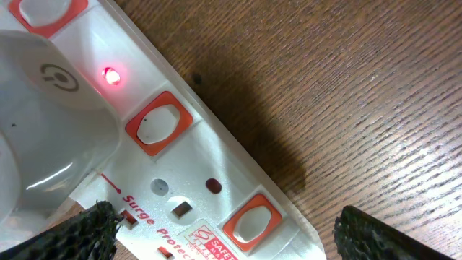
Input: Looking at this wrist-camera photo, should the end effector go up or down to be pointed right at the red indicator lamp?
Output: Head up to aim at the red indicator lamp.
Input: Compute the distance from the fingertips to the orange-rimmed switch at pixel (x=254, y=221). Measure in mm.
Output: My estimate: 11 millimetres.
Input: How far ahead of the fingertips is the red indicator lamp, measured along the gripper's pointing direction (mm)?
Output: 11 millimetres or so.
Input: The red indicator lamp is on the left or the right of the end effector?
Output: Left.
